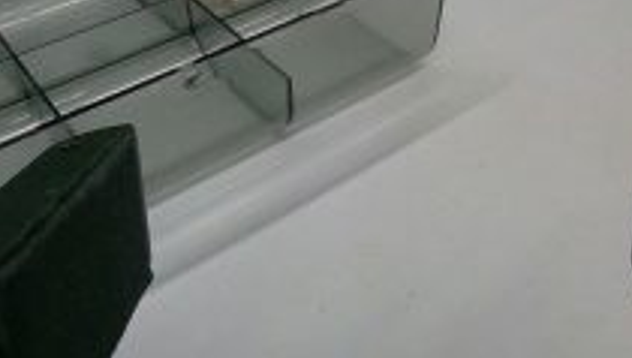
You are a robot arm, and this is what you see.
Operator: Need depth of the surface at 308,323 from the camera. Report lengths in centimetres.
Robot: 16.4 cm.
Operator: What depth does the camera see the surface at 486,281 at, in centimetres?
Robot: It's 17.0 cm away.
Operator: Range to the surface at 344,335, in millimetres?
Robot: Close to 161 mm.
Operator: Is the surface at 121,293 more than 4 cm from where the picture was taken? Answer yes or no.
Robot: Yes.
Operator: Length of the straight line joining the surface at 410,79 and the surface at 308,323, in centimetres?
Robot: Approximately 10.5 cm.
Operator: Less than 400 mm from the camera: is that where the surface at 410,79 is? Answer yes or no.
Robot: Yes.
